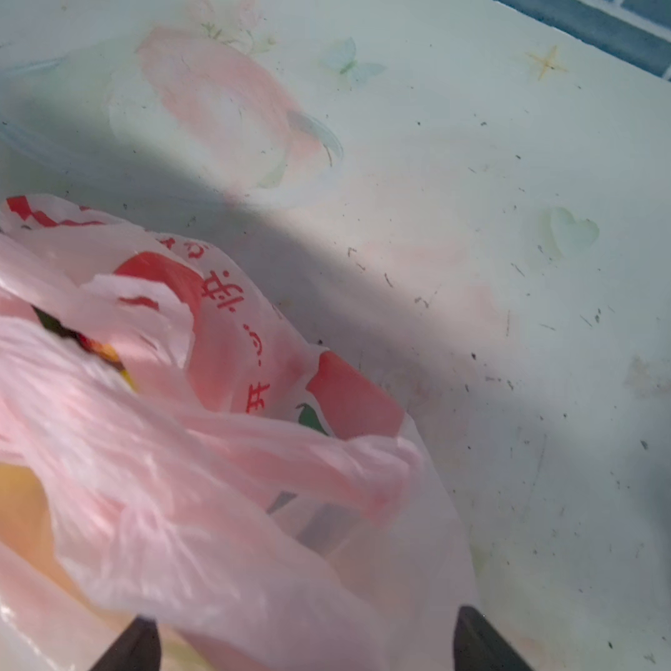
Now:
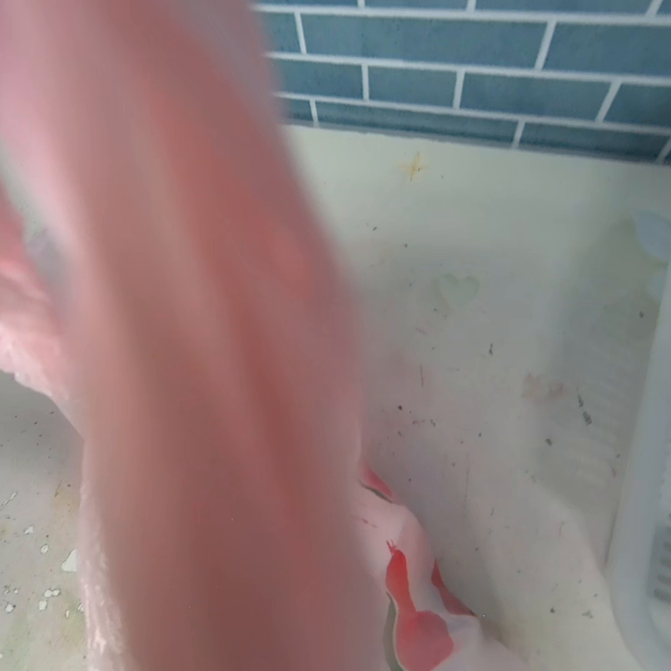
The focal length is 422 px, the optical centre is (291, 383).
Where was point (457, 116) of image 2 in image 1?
[611, 17]
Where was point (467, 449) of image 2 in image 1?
[546, 428]
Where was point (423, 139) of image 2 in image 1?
[563, 32]
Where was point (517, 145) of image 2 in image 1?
[668, 81]
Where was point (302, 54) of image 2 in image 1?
out of view
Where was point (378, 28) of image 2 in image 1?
out of view
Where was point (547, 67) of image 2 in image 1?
out of view
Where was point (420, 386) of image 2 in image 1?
[503, 336]
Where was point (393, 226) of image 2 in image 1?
[506, 128]
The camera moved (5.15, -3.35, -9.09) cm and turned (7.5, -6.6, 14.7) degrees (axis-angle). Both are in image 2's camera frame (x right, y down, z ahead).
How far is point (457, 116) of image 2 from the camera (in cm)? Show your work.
Match in image 1: (611, 17)
Lens distortion: small, but non-square pixels can throw off triangulation
Depth: about 42.7 cm
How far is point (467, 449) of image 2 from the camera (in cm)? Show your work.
Match in image 1: (546, 428)
Lens distortion: small
Without the rotation = (546, 428) rotated by (-7.5, 6.6, -14.7) degrees = (632, 410)
Disparity in x = 632 - 467 = 165 px
Pixels from centre = 632 - 291 = 341 px
Depth = (focal length * move right - pixels from centre * move ahead) / disparity = (422 * 5.15 - 341 * (-9.09)) / 165 = (2173.3 - (-3099.69)) / 165 = 5272.99 / 165 = 32.0 cm
